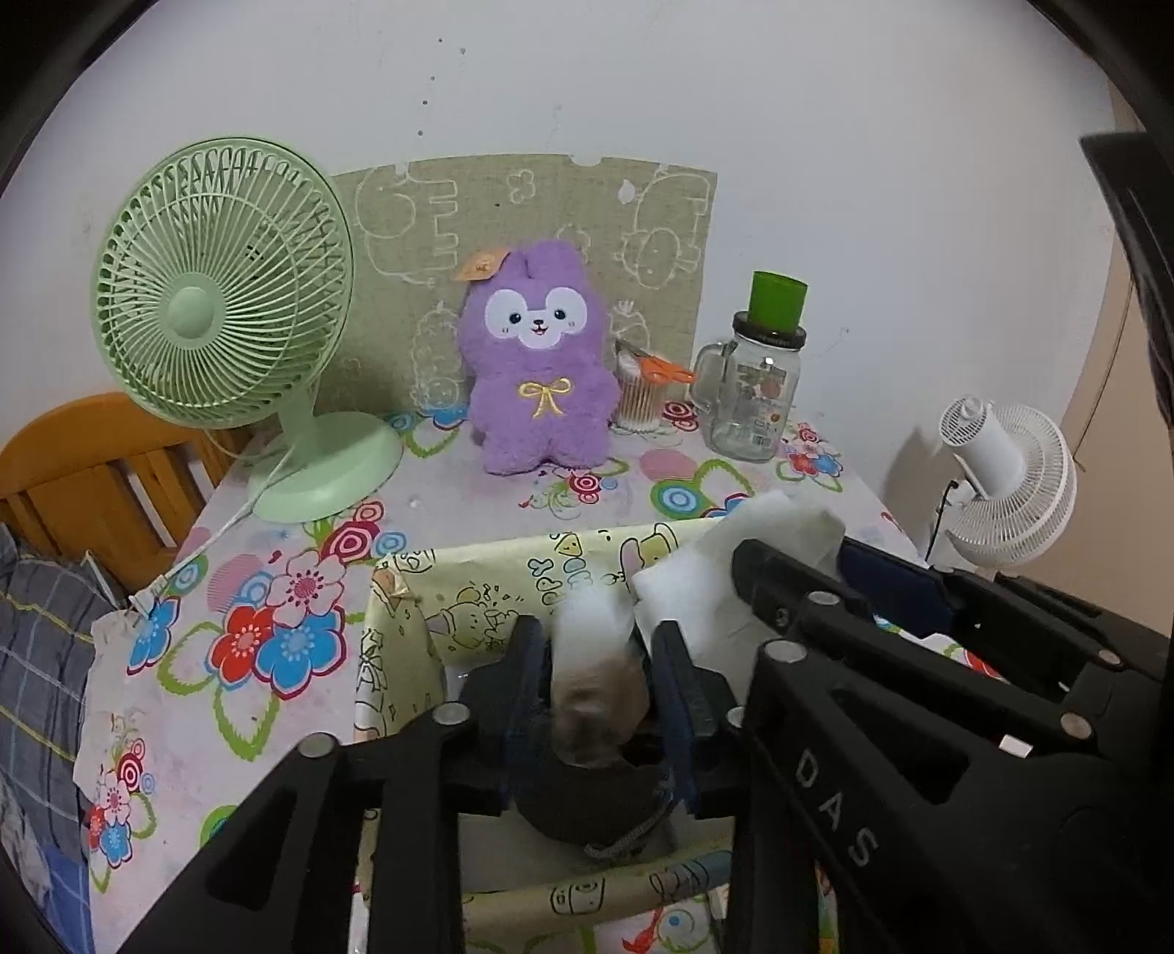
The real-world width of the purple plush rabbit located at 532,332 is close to 4.8 in.
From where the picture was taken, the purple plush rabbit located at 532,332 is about 14.4 in away.
